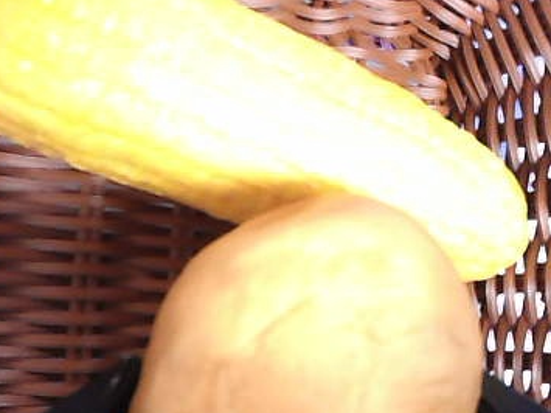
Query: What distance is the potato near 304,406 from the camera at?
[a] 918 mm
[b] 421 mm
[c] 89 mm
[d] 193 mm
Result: c
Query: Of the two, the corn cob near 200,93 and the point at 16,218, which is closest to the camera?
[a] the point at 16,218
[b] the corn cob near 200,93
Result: b
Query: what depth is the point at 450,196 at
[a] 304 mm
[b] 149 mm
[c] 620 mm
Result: b
